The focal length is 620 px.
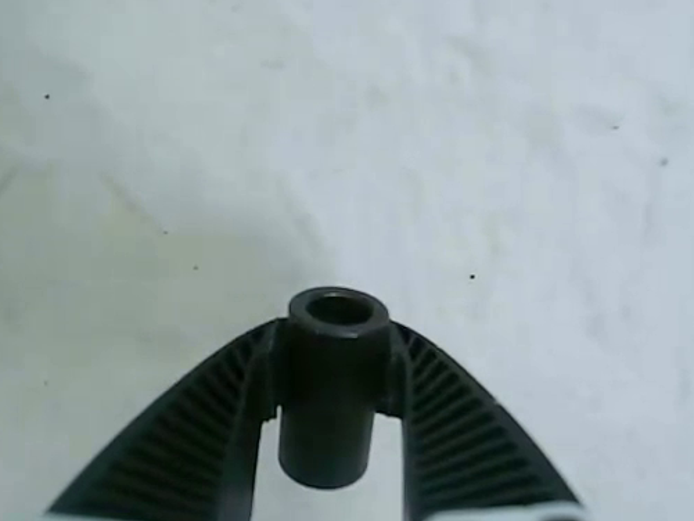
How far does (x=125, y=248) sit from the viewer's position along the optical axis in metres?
0.155

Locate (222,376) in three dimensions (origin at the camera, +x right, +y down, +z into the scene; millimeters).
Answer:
(-23, 21, 113)

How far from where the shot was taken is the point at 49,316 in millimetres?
157

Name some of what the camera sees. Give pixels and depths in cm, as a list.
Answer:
- sleeve (331, 410): 12.4 cm

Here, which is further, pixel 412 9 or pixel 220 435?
pixel 412 9

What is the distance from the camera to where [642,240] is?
16.1 cm

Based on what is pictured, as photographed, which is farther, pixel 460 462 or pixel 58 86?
pixel 58 86

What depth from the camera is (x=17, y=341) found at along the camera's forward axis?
158 mm

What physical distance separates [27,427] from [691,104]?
187mm

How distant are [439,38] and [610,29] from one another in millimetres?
41

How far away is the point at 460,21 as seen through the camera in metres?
0.148

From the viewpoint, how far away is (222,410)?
4.13 inches

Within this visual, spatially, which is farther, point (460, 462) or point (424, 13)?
point (424, 13)

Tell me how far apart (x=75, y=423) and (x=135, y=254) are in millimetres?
47

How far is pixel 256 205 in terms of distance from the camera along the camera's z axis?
0.507ft

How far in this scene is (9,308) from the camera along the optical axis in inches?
6.14

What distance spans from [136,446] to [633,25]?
144 millimetres

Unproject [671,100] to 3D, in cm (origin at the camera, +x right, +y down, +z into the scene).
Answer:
(8.0, -4.0, 15.5)
